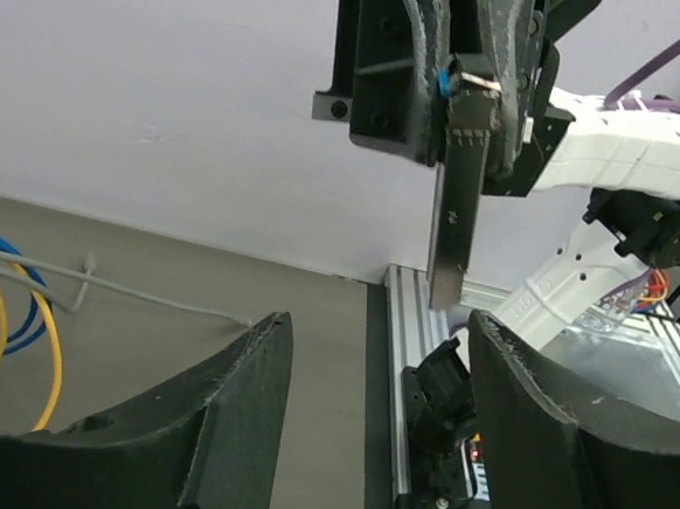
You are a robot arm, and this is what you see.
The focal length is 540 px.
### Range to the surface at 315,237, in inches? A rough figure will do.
about 33 in

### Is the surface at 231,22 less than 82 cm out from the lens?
yes

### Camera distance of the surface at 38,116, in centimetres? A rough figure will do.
about 74 cm

